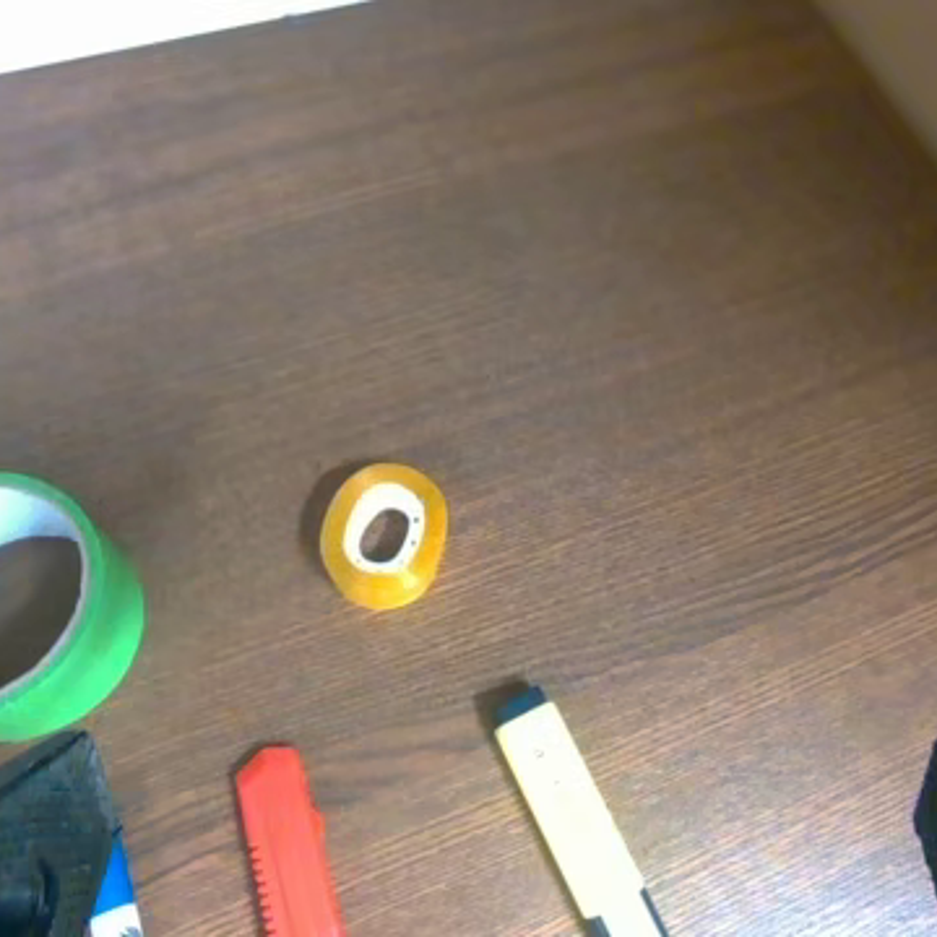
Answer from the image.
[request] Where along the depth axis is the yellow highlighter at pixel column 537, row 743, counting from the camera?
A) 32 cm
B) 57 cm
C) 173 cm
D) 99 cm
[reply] A)
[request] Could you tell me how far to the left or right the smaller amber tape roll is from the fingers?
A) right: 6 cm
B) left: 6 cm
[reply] B)
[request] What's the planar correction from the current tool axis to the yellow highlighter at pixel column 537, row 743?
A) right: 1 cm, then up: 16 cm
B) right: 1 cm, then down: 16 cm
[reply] B)
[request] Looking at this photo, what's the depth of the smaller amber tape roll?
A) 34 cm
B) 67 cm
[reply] A)
